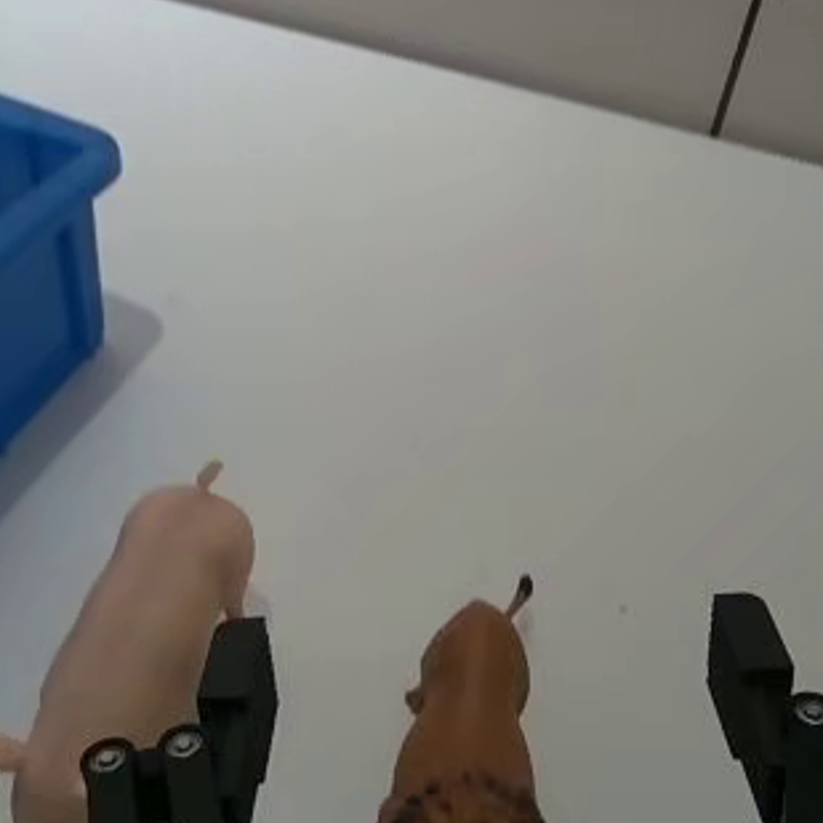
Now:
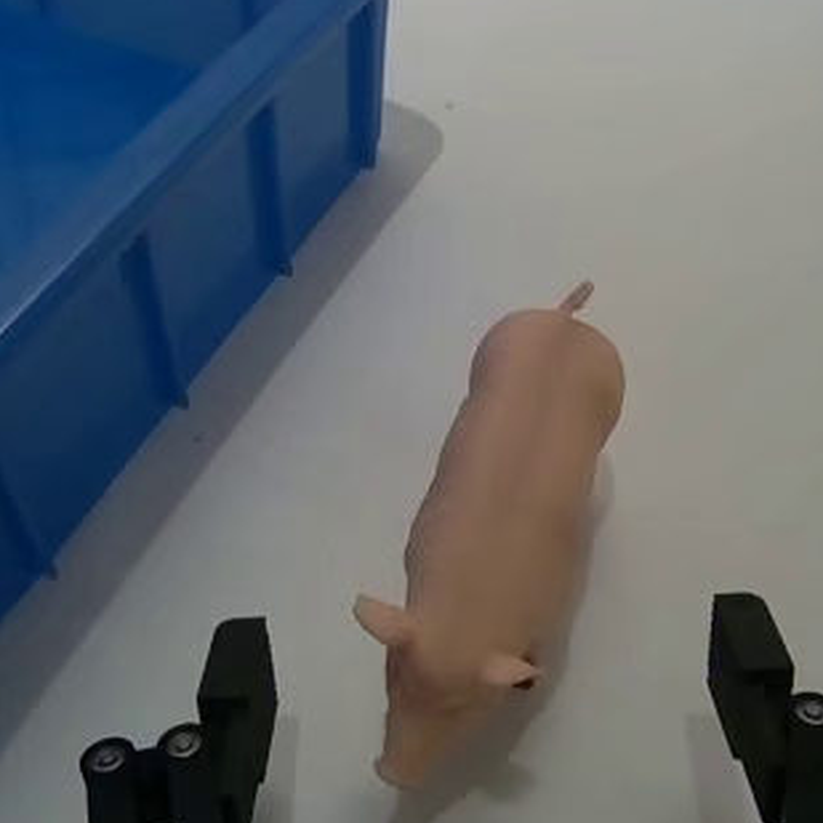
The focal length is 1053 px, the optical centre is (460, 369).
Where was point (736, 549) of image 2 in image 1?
[370, 676]
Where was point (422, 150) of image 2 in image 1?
[142, 338]
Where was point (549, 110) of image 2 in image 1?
[262, 301]
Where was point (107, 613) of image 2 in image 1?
out of view
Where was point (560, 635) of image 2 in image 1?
hidden
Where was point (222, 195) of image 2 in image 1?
out of view
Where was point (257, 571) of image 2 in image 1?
out of view
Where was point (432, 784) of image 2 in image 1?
out of view
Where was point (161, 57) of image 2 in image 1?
out of view
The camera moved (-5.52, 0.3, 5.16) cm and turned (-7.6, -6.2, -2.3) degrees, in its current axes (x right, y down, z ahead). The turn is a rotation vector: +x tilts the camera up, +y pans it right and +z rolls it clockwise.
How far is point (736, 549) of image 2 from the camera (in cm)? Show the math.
Match in image 1: (370, 676)
Lens distortion: small
Without the rotation = (370, 676) rotated by (7.6, 6.2, 2.3) degrees = (476, 527)
Shift in x = 476 - 736 = -260 px
Pixels from centre = 476 - 460 = 16 px
Depth = (focal length * move right - pixels from centre * move ahead) / shift = (1053 * (-5.52) - 16 * 5.16) / (-260) = (-5812.56 - 82.56) / (-260) = -5895.12 / (-260) = 22.7 cm
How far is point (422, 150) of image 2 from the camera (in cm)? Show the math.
Match in image 1: (142, 338)
Lens distortion: small
Without the rotation = (142, 338) rotated by (7.6, 6.2, 2.3) degrees = (264, 189)
Shift in x = 264 - 422 = -158 px
Pixels from centre = 264 - 460 = -196 px
Depth = (focal length * move right - pixels from centre * move ahead) / shift = (1053 * (-5.52) - (-196) * 5.16) / (-158) = (-5812.56 - (-1011.36)) / (-158) = -4801.2 / (-158) = 30.4 cm
